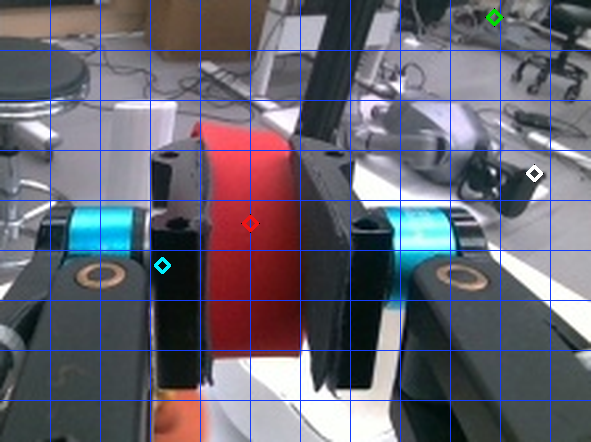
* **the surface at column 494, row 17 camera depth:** 412 centimeters
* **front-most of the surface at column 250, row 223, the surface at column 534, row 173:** the surface at column 250, row 223
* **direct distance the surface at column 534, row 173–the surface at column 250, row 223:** 196 centimeters
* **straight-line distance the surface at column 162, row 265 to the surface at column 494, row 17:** 448 centimeters
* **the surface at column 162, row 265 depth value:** 8 centimeters
